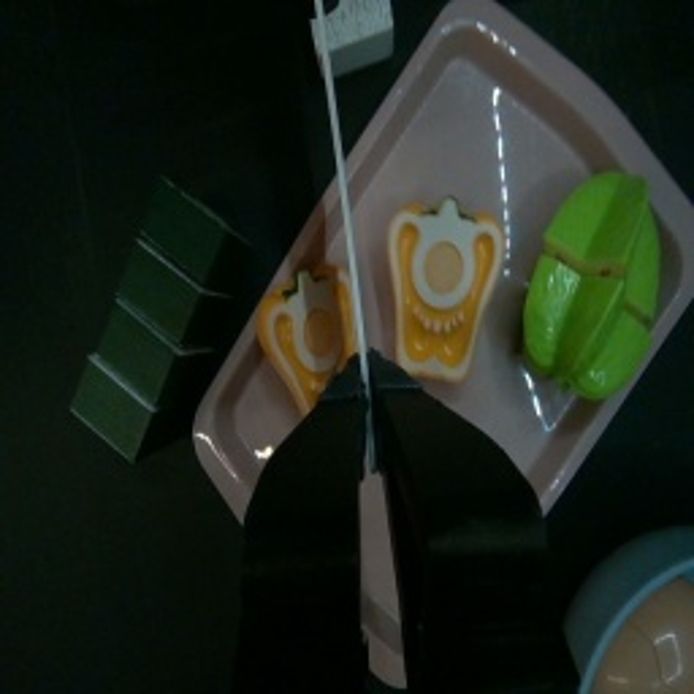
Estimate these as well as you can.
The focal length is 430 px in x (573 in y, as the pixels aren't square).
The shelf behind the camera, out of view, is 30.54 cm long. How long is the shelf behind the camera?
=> The shelf behind the camera is 30.54 cm long.
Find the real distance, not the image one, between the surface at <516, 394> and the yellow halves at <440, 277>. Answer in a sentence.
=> The straight-line distance between the surface at <516, 394> and the yellow halves at <440, 277> is 62 millimetres.
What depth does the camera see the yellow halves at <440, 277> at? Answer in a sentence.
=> The yellow halves at <440, 277> have a depth from the camera of 190 millimetres.
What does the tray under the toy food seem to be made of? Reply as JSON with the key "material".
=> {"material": "plastic"}
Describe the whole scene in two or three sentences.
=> A dark gripper holding a thin, pale stick-like object reaches over a tray with toy food on it, including two pepper-shaped halves and a ridged fruit. Around the tray on a dark surface are a row of dark block shapes, a pale object at the top and part of a rounded bowl-like item in the lower right corner. The lighting is dim.
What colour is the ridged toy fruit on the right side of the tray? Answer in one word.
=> Green
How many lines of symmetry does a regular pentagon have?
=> A regular pentagon has five lines of symmetry.
